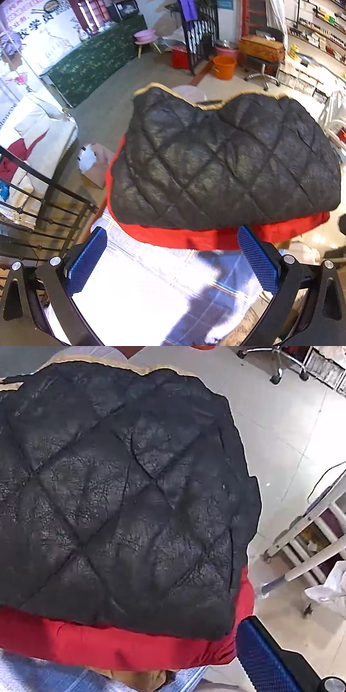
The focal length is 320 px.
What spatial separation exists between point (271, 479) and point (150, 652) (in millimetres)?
1274

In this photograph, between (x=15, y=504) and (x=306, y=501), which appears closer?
(x=15, y=504)

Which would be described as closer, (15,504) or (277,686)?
(277,686)

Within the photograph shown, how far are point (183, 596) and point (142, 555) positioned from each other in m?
0.037

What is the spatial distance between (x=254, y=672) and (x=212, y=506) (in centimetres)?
12.6

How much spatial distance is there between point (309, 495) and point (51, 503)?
4.564 feet

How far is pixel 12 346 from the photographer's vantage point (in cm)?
146.5

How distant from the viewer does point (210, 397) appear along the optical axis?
0.863 ft

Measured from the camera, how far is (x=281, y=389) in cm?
166.2

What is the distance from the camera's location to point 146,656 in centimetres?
24.8

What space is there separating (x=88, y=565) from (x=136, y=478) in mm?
67

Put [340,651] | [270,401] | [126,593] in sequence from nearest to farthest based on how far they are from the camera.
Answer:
[126,593] < [340,651] < [270,401]

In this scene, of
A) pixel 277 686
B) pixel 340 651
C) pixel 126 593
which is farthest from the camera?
pixel 340 651

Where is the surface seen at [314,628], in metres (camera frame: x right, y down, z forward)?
(0.577, 0.413, 1.117)

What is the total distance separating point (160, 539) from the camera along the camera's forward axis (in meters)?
0.201

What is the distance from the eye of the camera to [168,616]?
0.667 ft

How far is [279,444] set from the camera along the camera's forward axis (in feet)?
4.879

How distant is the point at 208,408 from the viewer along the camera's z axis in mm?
252

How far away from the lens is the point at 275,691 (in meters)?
0.085

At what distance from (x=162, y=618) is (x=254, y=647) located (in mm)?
110

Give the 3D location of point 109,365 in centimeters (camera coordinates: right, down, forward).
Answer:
(-5.1, -13.9, 25.9)

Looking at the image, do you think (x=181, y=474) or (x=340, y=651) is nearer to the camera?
(x=181, y=474)

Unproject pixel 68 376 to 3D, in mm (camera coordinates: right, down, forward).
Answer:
(-88, -129, 252)
